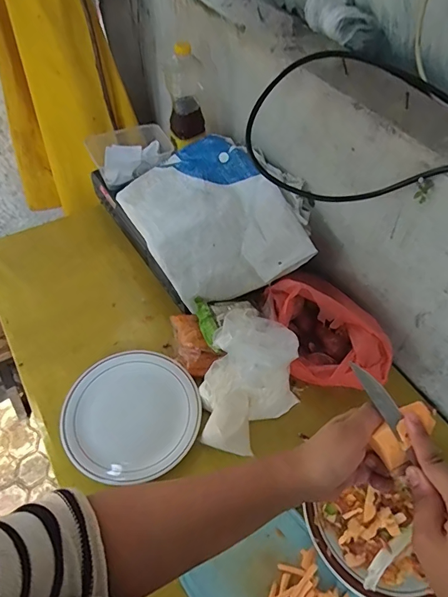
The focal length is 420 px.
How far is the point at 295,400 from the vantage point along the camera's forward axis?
2.405 feet

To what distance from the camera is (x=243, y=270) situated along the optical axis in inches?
30.44

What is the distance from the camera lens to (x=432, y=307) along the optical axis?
650 millimetres

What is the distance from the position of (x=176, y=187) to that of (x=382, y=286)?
43.5 cm

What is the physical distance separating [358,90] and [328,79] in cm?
5.9

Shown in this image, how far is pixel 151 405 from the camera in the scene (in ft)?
2.30

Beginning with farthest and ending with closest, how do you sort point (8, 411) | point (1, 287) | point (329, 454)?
point (8, 411) → point (1, 287) → point (329, 454)

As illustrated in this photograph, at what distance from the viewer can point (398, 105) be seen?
56.7 centimetres

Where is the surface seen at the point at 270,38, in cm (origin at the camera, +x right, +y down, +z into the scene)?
(7.8, -43.9, 70.4)

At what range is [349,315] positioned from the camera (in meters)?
0.73

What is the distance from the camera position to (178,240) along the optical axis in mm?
793

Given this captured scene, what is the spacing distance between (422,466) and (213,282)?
1.615 feet

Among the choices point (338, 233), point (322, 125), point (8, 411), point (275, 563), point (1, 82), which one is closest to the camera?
point (275, 563)

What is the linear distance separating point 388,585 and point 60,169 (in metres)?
1.20

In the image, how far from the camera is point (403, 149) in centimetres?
57.1

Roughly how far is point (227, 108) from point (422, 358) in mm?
639

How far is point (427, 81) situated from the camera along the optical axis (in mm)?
598

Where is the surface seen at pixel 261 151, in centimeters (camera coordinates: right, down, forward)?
(7.7, -30.1, 85.3)

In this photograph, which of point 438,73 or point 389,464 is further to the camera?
point 438,73

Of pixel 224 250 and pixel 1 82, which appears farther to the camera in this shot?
pixel 1 82

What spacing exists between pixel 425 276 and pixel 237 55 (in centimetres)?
54.6

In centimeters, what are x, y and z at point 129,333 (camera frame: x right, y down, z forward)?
(-18.4, 6.8, 80.9)
